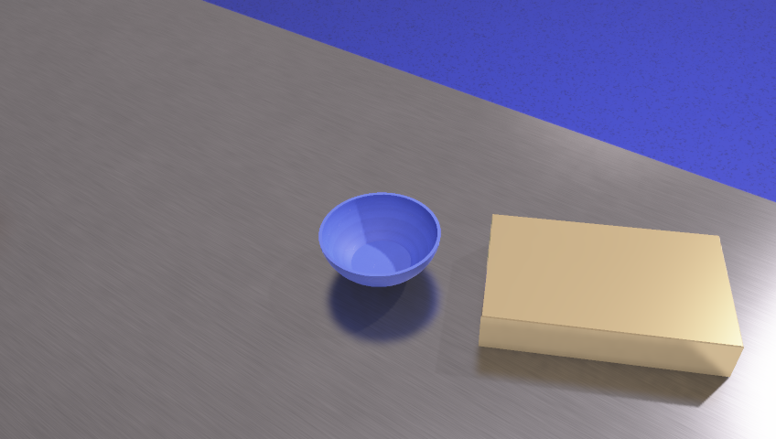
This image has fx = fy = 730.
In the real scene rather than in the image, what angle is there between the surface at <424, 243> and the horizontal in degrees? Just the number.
51
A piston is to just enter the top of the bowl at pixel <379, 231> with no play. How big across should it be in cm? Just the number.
9.5
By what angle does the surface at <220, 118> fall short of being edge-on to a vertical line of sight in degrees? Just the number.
90
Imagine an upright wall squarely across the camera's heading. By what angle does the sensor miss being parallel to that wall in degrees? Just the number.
42
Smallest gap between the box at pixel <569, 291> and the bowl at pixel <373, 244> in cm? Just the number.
4.0
